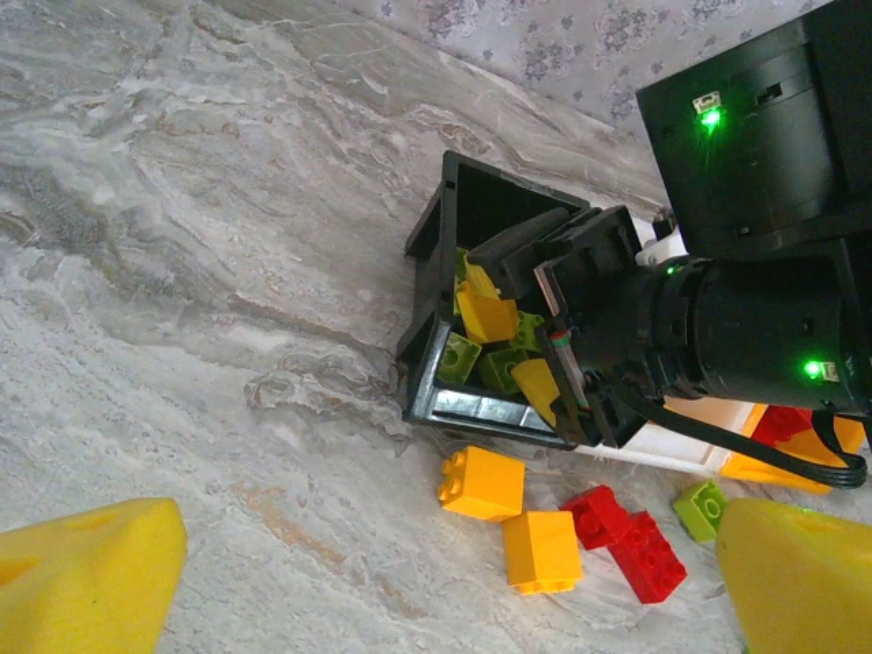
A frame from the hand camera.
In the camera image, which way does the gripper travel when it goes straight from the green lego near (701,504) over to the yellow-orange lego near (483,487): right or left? Left
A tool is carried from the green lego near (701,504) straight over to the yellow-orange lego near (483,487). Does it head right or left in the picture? Left
